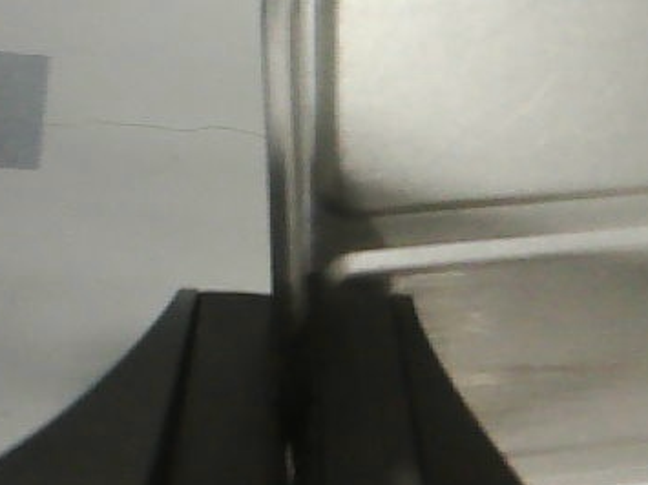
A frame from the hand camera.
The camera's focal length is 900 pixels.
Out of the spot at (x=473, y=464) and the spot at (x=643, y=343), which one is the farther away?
the spot at (x=643, y=343)

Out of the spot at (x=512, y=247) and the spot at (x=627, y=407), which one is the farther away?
the spot at (x=627, y=407)

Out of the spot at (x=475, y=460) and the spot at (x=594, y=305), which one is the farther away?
the spot at (x=594, y=305)

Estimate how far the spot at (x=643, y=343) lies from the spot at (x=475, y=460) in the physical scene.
9.9 cm

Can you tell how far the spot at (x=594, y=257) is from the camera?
15.6 cm

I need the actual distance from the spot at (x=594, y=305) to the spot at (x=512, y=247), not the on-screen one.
4.8 cm

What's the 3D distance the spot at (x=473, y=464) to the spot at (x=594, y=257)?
8.2 cm

